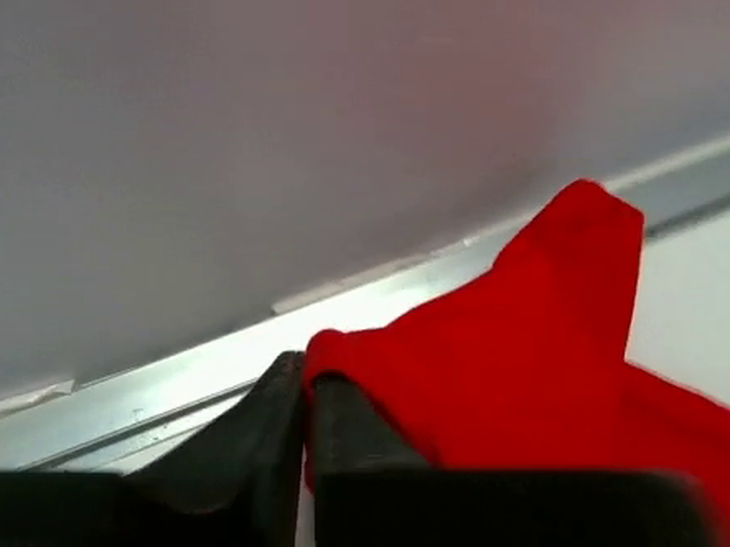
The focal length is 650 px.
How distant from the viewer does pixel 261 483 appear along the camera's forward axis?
8.8 cm

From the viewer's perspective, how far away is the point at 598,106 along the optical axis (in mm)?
217

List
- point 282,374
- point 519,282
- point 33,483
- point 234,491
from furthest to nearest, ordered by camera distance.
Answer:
1. point 519,282
2. point 282,374
3. point 234,491
4. point 33,483

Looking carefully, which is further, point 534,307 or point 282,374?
point 534,307

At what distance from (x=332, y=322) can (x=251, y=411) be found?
0.117m

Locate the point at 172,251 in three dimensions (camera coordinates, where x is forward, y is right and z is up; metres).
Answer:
(0.182, -0.055, 0.006)

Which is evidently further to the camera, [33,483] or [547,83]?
[547,83]

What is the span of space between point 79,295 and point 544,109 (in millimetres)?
150

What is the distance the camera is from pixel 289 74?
148 mm

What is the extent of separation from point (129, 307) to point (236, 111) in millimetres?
78

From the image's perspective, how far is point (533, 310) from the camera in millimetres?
201

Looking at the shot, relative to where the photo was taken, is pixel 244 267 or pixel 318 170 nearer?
pixel 318 170

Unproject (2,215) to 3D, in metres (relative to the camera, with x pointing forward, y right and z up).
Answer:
(0.144, -0.083, 0.013)

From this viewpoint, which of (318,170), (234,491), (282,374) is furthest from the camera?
(318,170)

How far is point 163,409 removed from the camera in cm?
20.4

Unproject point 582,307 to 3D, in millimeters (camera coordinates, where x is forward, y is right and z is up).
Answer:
(209, 69, -11)

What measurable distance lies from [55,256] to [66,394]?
0.214 feet

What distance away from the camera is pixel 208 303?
0.211m

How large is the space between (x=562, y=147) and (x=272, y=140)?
0.372 feet

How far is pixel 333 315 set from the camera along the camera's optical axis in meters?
0.223

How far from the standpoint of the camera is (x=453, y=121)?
19.0 cm

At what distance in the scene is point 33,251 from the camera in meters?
0.158
